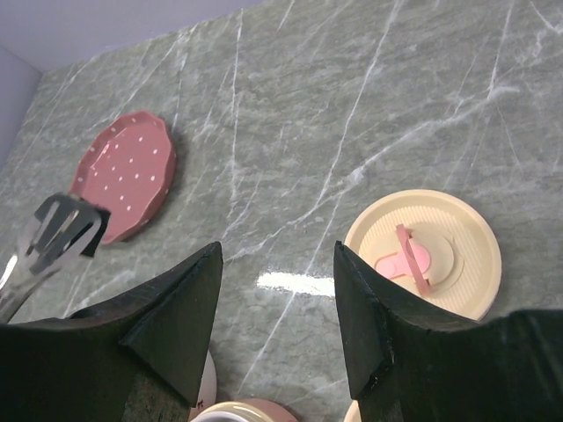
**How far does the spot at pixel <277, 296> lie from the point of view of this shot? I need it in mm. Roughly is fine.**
324 mm

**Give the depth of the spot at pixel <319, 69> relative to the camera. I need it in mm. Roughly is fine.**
393 mm

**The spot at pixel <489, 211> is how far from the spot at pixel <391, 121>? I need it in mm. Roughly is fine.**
121 mm

